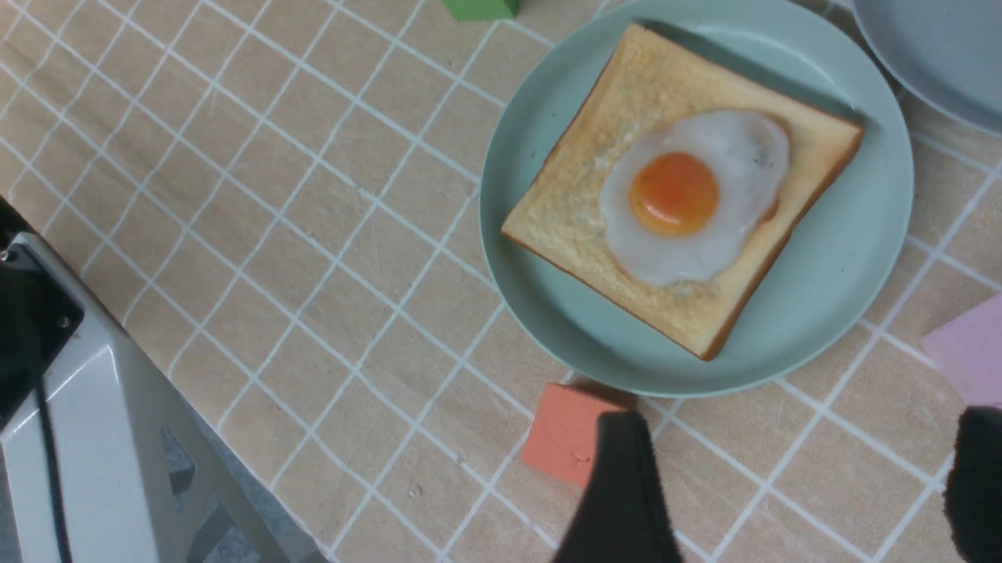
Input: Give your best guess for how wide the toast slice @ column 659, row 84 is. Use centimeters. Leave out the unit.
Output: 10.8
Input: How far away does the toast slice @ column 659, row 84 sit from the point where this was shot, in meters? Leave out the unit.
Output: 0.310
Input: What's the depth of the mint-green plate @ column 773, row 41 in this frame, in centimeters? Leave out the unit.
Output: 32.2
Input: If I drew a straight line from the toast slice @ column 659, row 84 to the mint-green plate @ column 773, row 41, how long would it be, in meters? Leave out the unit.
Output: 0.060
